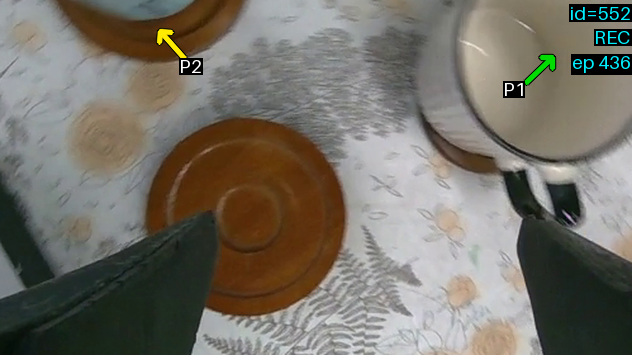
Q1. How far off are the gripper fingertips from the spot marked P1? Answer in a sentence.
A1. The spot marked P1 sits 19.2 cm from the gripper's fingertips.

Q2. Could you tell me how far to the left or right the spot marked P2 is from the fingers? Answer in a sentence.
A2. To be in line with the spot marked P2, the fingertips should slide 11.4 cm left.

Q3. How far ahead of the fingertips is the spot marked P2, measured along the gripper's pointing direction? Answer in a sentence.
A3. In the gripper's forward direction, the gap from the tips to the spot marked P2 measures 15.9 cm.

